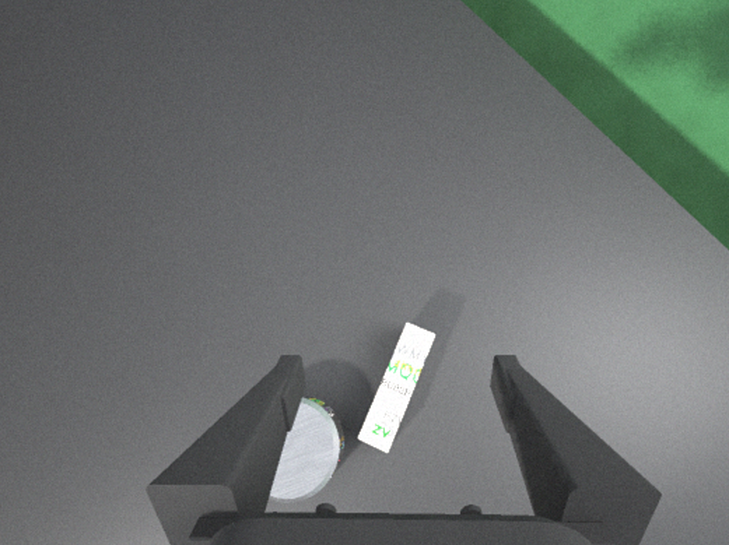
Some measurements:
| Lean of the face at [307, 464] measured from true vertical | 90° |
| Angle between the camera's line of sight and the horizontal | 72° |
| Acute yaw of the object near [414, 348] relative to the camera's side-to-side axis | 66° |
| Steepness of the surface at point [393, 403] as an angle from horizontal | 0° |
